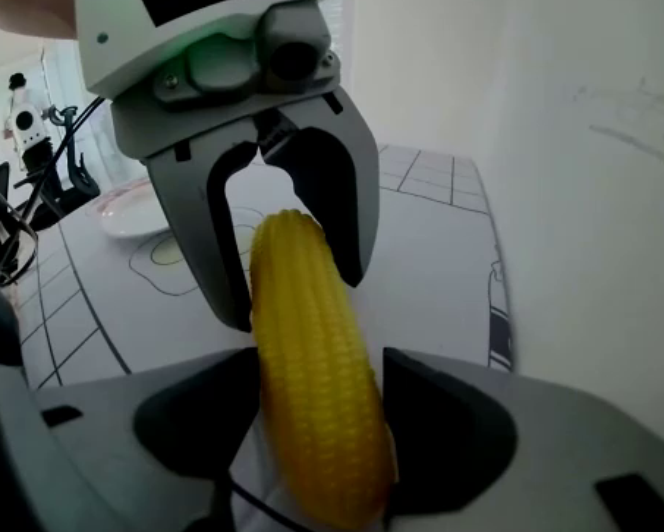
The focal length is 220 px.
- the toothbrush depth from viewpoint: not found
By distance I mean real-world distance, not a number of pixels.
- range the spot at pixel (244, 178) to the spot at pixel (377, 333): 28 cm
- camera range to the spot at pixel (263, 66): 6 cm
